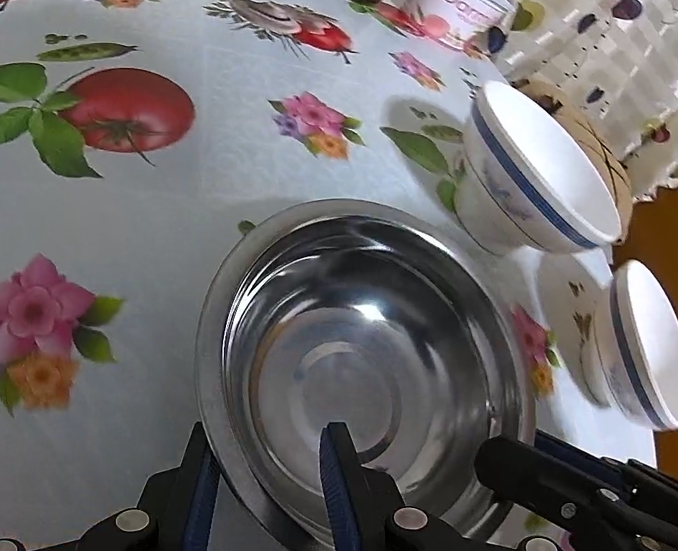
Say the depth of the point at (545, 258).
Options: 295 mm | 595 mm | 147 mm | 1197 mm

295 mm

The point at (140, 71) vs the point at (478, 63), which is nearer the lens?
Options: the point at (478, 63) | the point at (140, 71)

the point at (140, 71)

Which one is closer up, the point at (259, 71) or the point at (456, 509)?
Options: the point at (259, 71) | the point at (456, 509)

the point at (456, 509)

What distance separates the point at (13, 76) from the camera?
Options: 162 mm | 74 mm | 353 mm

162 mm

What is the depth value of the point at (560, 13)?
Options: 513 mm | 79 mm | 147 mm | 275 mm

513 mm

